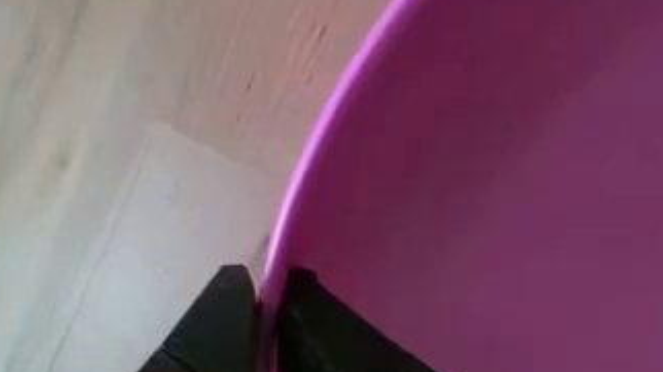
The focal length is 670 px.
<question>what depth is point (81, 62) at</question>
<answer>~12 cm</answer>
<question>what depth is point (618, 23) at</question>
<answer>~12 cm</answer>
<question>what depth is point (46, 280) at</question>
<answer>~14 cm</answer>
<question>what depth is point (93, 186) at</question>
<answer>~13 cm</answer>
<question>what depth is point (519, 112) at</question>
<answer>~12 cm</answer>
